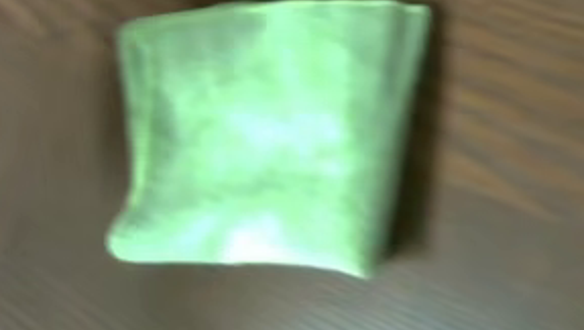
The range from the camera to the spot at <21, 108> is 46 centimeters.
From the viewpoint of this photo, the spot at <330, 51> is 30 centimeters away.
The distance separating the spot at <377, 82> and the spot at <249, 286> is roughly 12 centimeters.
The picture puts the spot at <377, 82> at a depth of 29 centimeters.
